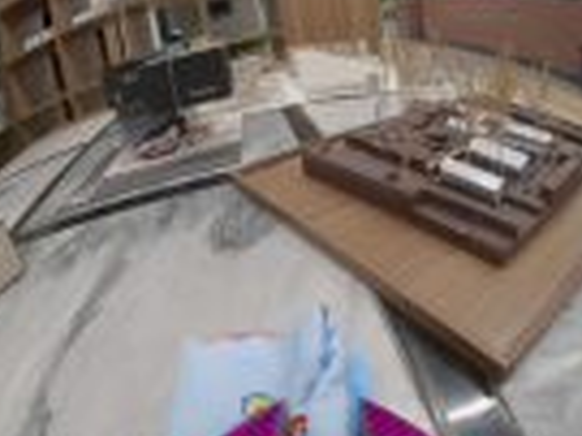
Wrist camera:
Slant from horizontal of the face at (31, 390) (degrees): 0
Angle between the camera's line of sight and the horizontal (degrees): 30
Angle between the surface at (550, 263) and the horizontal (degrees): 0
